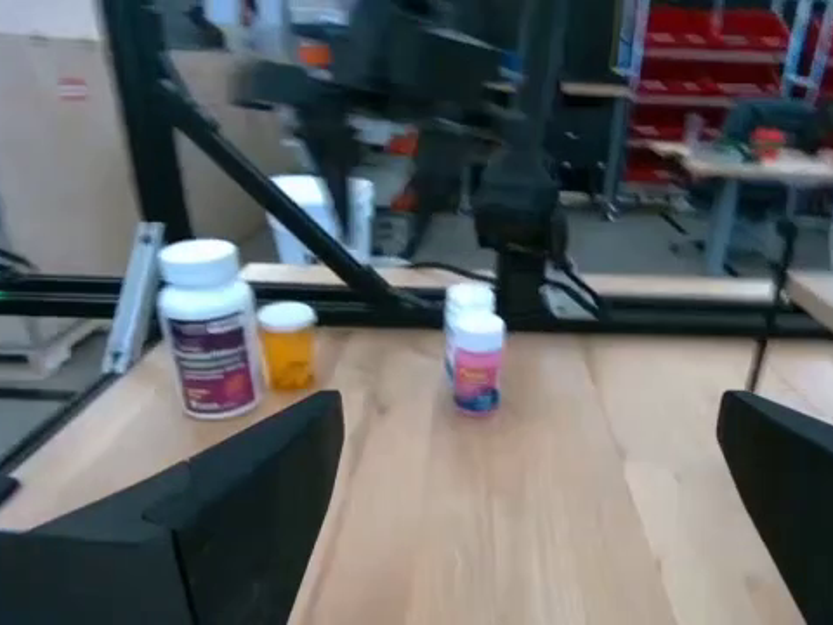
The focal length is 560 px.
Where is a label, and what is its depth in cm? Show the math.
Pixel: (209, 341)
Edge pixels: (177, 370), (248, 355)
Apparent span = √((248 − 177)² + (370 − 355)²) = 73 px
Physical span ≈ 5.2 cm
Distance = focal length × physical span ÷ apparent span = 560 × 5.2 ÷ 73 = 39.9 cm
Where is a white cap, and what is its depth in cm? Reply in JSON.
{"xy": [198, 261], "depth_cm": 39.3}
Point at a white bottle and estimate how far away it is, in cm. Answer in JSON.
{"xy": [471, 297], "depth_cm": 47.0}
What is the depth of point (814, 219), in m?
3.451
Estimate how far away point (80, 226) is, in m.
2.106
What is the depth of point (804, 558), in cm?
8.3
